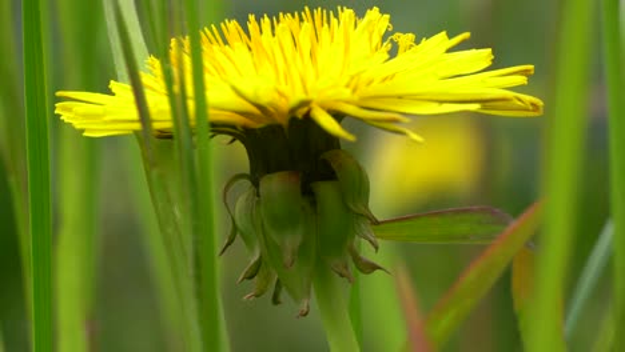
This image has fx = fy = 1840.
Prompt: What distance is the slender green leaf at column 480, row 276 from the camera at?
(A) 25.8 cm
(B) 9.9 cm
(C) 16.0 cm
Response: C

